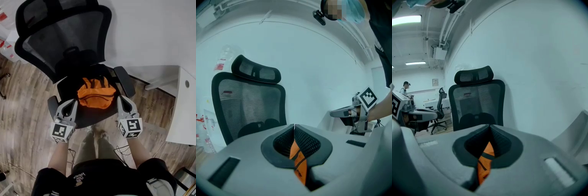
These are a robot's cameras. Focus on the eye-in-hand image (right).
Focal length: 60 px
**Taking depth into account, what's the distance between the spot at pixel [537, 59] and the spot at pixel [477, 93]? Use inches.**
22.2 in.

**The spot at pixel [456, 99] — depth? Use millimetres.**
508 mm.

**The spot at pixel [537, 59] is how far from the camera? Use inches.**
12.3 in.

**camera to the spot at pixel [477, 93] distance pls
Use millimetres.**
514 mm.

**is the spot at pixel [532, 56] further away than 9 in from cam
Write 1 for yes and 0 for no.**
1

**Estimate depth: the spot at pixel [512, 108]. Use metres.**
0.528 m.

